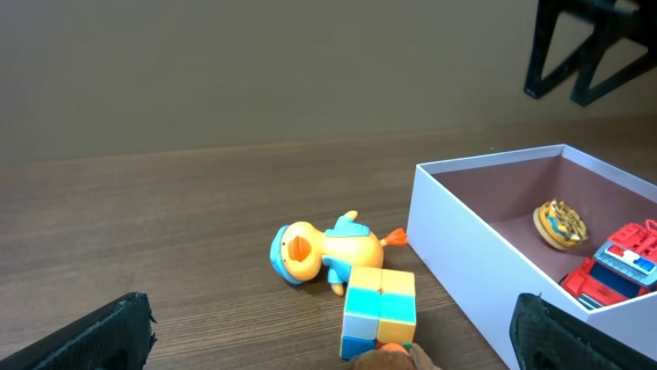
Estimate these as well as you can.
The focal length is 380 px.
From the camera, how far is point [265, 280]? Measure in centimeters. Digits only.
35.2
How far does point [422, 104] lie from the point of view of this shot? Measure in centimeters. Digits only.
66.5
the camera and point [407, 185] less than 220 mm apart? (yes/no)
No
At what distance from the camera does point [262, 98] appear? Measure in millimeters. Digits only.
591
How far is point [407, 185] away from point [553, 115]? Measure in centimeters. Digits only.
44.1
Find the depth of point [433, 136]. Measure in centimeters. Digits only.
66.5
